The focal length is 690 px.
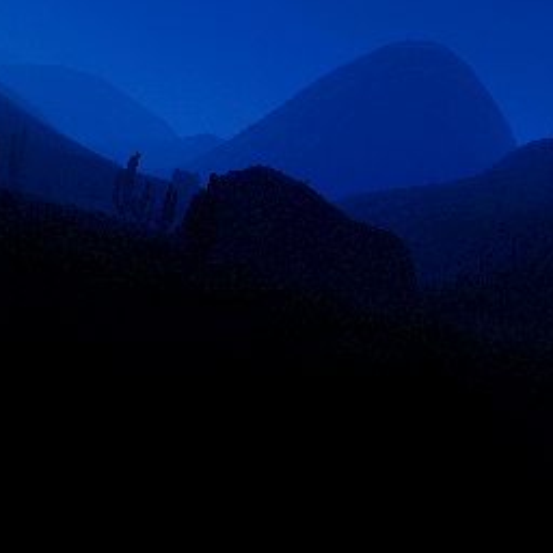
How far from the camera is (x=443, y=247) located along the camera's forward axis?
177ft

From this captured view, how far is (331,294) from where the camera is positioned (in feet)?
81.4

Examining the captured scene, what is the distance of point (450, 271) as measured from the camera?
165 feet

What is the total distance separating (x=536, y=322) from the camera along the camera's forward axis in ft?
95.8

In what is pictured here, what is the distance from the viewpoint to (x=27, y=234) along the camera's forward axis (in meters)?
18.5

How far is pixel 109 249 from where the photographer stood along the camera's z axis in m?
20.9

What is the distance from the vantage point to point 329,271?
106 ft

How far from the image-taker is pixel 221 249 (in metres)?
33.5

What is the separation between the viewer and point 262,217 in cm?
3359
